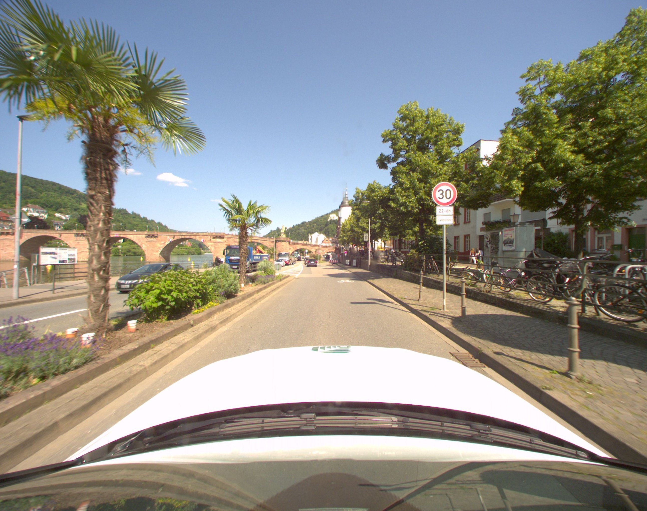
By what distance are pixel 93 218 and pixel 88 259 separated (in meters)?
0.60

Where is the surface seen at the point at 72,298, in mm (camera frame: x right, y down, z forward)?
(-11509, 1947, 10882)

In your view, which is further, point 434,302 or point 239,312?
point 434,302

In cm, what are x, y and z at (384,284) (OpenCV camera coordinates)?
(278, 148, 1189)

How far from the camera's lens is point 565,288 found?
5.38 m

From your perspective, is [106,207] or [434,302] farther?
[434,302]

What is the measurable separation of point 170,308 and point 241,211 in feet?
20.1

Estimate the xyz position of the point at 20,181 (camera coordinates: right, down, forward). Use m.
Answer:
(-12.24, -2.86, 9.64)

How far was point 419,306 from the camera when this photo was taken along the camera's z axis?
6583 mm

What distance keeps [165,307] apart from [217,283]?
2.44 meters

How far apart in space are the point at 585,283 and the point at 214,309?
7.99 m

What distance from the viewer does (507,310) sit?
5.90 metres

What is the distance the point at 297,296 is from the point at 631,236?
2139cm

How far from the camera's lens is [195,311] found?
5948mm

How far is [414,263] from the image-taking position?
539 inches

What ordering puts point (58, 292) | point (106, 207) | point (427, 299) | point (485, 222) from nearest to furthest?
point (106, 207), point (427, 299), point (58, 292), point (485, 222)

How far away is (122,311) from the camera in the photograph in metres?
7.37

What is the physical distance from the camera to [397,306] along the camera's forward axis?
7.17 meters

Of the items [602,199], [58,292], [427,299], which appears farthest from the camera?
[58,292]

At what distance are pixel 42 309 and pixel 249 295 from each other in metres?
6.95

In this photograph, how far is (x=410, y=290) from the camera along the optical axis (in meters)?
9.50

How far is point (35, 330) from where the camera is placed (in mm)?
3268

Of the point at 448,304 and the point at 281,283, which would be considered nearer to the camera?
the point at 448,304
